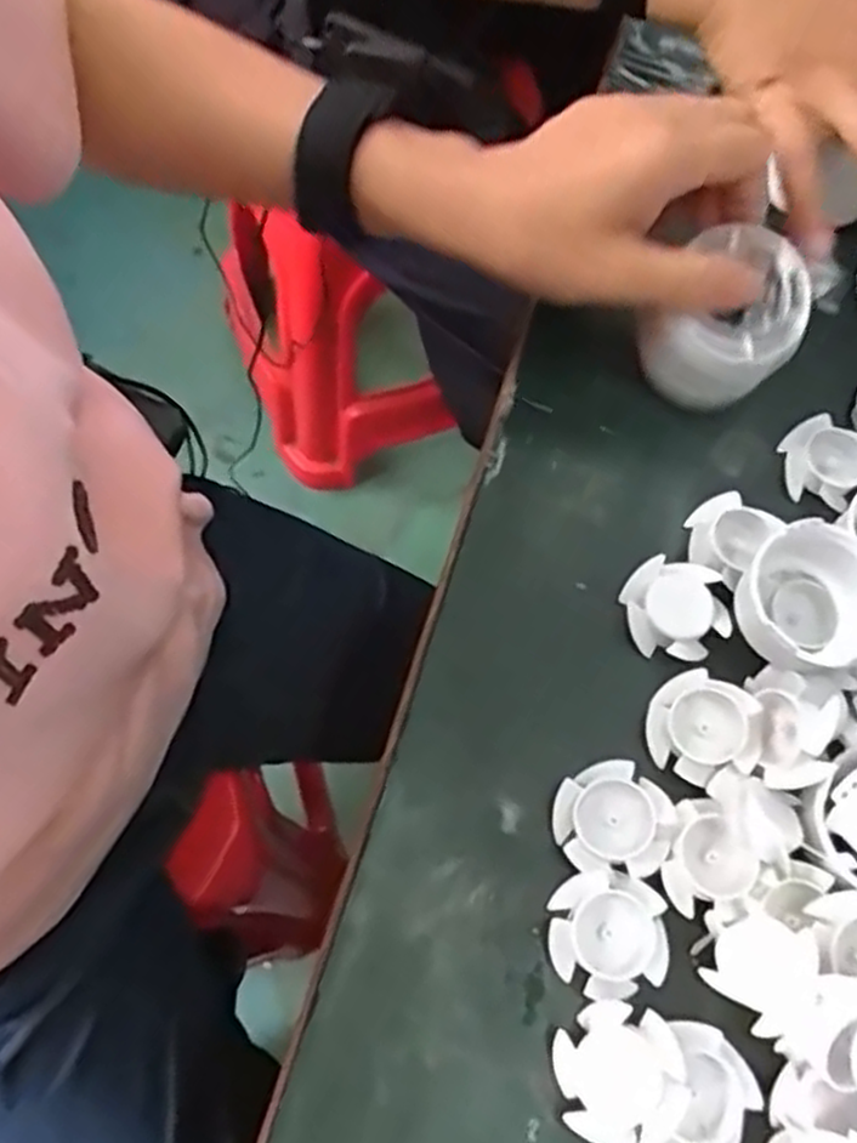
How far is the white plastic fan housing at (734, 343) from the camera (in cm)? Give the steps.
Edge pixels: (722, 224), (722, 409)
Actual span ~ 7.6 cm
Span in pixels = 409 - 224 = 185 px
Focal length ~ 880 px
Depth = focal length * actual span / span in pixels = 880 * 7.6 / 185 = 36.2 cm
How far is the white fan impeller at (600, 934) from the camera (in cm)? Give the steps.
Edge pixels: (608, 869), (608, 1000)
Actual span ~ 4.5 cm
Span in pixels = 1000 - 869 = 131 px
Depth = focal length * actual span / span in pixels = 880 * 4.5 / 131 = 30.2 cm
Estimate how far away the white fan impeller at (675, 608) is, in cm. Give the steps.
Edge pixels: (625, 614), (729, 614)
Actual span ~ 4.1 cm
Span in pixels = 729 - 625 = 104 px
Depth = focal length * actual span / span in pixels = 880 * 4.1 / 104 = 34.7 cm
